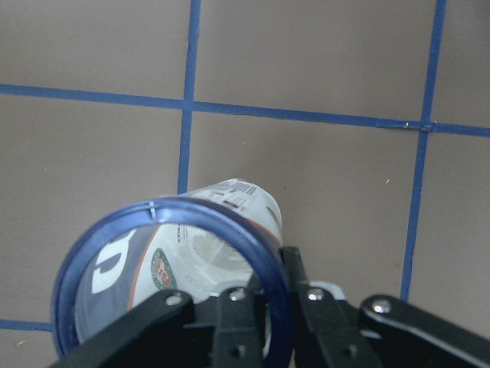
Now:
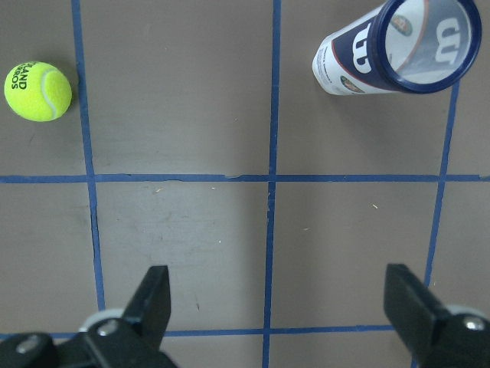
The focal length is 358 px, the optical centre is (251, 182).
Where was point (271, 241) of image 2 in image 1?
out of view
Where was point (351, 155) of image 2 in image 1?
hidden
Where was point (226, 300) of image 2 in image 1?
out of view
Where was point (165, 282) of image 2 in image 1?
on the gripper
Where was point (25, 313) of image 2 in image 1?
out of view
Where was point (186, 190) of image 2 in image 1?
hidden
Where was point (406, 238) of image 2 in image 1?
out of view
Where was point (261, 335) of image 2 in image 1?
out of view
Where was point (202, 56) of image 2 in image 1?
[90, 181]
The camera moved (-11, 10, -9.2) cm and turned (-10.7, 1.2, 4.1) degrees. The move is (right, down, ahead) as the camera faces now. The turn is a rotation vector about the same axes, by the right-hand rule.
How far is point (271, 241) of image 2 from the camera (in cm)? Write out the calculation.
Same point in image 1: out of view, so can't triangulate
Estimated depth: about 50.6 cm
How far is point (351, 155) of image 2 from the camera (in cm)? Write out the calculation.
Same point in image 1: hidden, so can't triangulate
Estimated depth: about 48.4 cm
